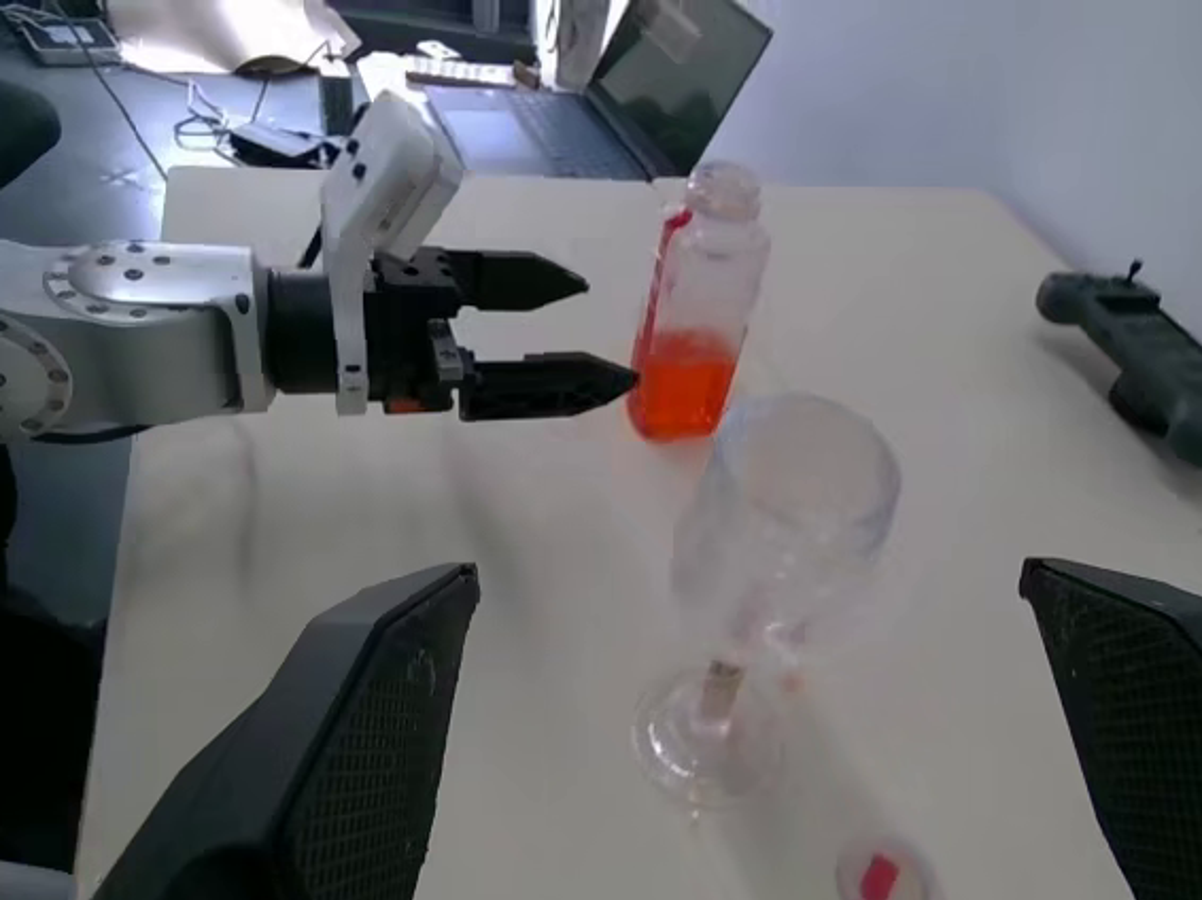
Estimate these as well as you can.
Question: Along whichever side is longest, how long is the bottle?
Answer: 16.1 centimeters

Question: What depth does the camera see the bottle at?
Answer: 41.6 centimeters

